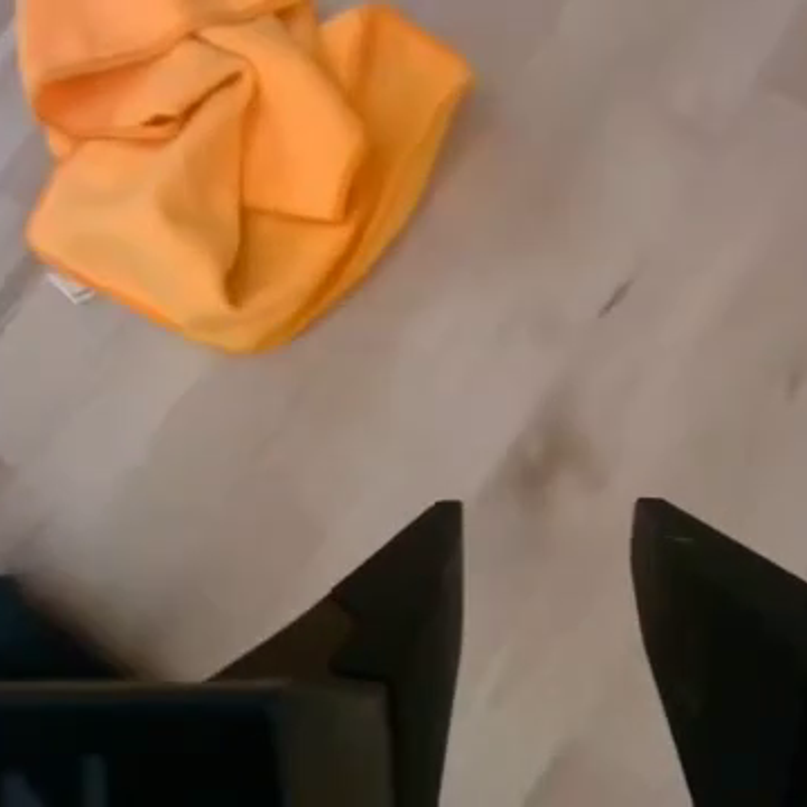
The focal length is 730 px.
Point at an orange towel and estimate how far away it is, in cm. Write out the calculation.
Pixel: (243, 122)
Endpoints: (52, 175), (427, 175)
Size in the image = 427 - 52 = 375 px
Physical size: about 17.4 cm
Depth = focal length * physical size / size in the image = 730 * 17.4 / 375 = 33.9 cm
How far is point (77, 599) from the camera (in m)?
0.337
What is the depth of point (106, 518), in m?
0.340
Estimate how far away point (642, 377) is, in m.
0.329
